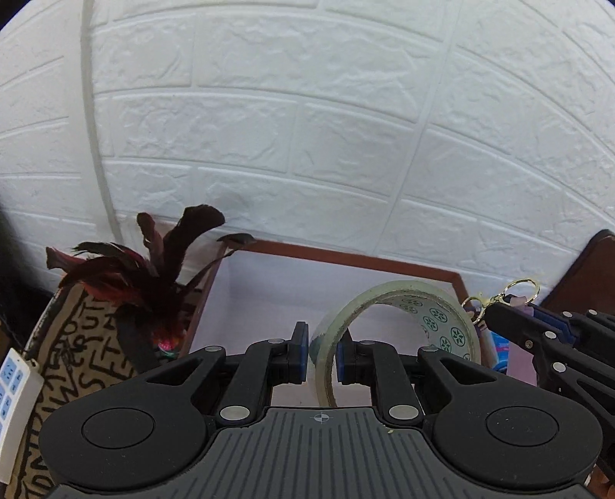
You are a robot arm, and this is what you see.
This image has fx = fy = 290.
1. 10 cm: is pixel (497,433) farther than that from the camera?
no
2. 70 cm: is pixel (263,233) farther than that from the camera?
no
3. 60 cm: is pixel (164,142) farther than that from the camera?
no
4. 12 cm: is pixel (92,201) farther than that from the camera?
yes
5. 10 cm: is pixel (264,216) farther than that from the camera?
yes
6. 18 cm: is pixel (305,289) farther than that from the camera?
yes
